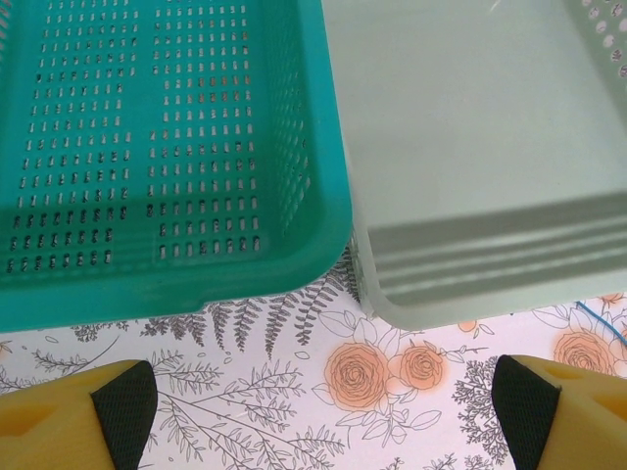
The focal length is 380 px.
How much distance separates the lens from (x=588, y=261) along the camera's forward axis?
10.33 inches

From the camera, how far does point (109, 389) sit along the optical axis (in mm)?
76

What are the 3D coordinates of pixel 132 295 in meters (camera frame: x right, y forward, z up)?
(-0.070, 0.144, -0.023)

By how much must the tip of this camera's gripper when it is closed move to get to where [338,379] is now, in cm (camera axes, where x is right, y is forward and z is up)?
(1.2, 14.2, -5.5)

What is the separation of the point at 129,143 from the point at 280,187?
125mm

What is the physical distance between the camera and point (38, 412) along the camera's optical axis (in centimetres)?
7.1

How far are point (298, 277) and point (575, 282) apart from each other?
12.9 centimetres

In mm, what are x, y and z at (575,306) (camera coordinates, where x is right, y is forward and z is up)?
(175, 255, -48)

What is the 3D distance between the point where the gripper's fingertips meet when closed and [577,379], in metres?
0.054

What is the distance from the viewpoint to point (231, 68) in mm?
305

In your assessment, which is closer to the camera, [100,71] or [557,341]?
[557,341]

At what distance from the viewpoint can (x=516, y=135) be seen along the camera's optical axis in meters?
0.293

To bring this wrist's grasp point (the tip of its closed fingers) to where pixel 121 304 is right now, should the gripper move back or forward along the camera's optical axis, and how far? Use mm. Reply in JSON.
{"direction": "forward", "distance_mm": 50}

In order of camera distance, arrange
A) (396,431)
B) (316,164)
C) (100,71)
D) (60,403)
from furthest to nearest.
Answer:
(100,71) → (396,431) → (316,164) → (60,403)

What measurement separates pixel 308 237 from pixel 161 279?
0.060 metres

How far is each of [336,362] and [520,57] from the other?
0.290 metres

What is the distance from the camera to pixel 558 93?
307mm

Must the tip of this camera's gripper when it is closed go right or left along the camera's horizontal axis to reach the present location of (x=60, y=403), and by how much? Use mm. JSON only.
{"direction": "left", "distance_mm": 49}

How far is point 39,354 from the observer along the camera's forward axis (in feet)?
0.772

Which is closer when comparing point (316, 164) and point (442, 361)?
point (316, 164)

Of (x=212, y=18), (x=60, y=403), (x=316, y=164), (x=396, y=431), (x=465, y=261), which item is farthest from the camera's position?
(x=212, y=18)

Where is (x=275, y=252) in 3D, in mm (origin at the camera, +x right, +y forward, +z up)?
(-27, 255, -11)

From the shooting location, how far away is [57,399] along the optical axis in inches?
2.81

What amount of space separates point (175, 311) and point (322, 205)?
0.071m

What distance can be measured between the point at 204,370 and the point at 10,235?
0.530 ft

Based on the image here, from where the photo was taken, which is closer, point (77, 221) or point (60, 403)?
point (60, 403)

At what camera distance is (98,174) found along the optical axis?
273mm
